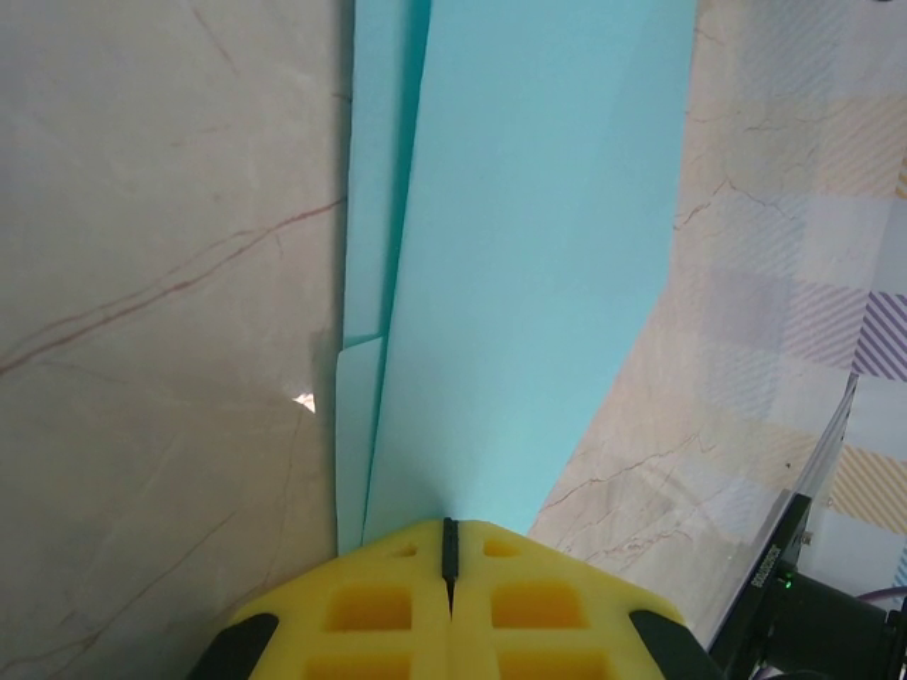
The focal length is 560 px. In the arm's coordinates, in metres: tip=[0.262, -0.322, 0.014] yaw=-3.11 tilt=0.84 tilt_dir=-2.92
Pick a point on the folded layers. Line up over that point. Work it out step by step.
Folded layers: pixel (525, 255)
Going straight down, the gripper lands at: (438, 545)
Gap right in the image ≈ 0.020 m
Gap up in the image ≈ 0.047 m
Image right, in the arm's axes = (cos(yaw), sin(yaw)) = (cos(-3.11), sin(-3.11)) = (-1.000, -0.032)
Image up, in the arm's axes = (-sin(yaw), cos(yaw)) = (0.032, -1.000)
Move = gap right × image right + gap up × image up = 0.020 × (-1.000, -0.032) + 0.047 × (0.032, -1.000) = (-0.018, -0.048) m
Target = tip + move = (0.262, -0.322) + (-0.018, -0.048) = (0.244, -0.370) m
Distance to move = √((-0.018)² + (-0.048)²) = 0.051 m
Already lined up (within 0.02 m)? 0.051 ≥ 0.02, so no
